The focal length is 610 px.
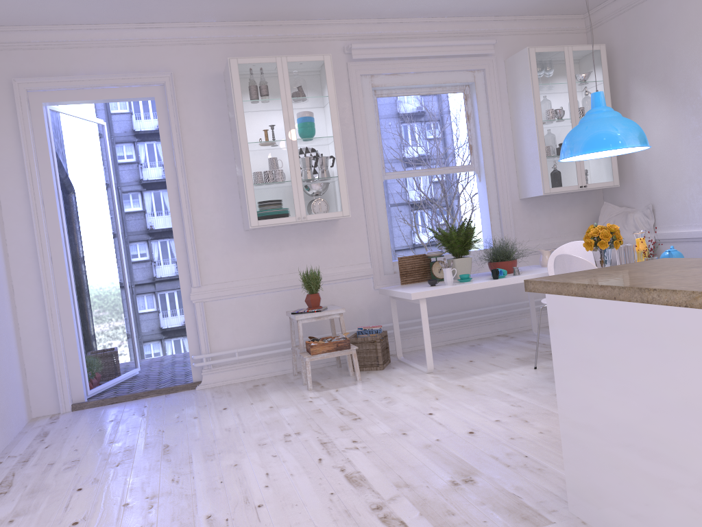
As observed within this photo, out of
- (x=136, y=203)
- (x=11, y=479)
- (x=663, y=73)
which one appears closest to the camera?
(x=11, y=479)

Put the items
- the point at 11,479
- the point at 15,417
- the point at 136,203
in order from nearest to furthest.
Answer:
the point at 11,479, the point at 15,417, the point at 136,203

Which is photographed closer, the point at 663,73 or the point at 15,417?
the point at 15,417

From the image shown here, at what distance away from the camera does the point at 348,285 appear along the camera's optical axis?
5328 millimetres

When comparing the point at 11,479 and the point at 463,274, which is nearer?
the point at 11,479

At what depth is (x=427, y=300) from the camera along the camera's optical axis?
5.54m

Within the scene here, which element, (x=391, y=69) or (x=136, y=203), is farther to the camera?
(x=136, y=203)

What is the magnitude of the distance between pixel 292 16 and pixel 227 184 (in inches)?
58.4

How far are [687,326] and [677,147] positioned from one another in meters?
4.16

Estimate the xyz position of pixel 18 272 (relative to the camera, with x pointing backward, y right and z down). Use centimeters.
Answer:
(-460, -252, 7)

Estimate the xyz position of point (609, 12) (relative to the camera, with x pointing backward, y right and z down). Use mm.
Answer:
(-5636, 2399, -2323)

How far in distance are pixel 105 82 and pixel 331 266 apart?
2.32 meters

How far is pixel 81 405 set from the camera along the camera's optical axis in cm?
473

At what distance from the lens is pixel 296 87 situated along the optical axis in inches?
188

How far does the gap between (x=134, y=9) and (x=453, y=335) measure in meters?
3.75

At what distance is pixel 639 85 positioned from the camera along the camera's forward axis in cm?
542

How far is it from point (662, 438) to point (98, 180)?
5097 millimetres

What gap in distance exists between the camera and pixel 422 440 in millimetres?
3125

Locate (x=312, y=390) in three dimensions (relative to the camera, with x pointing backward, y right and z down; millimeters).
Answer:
(-4430, -282, 927)

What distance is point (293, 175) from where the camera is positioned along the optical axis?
4.78 metres

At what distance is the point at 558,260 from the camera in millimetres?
3427

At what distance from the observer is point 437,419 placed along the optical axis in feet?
11.2

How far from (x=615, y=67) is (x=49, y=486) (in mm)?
5608
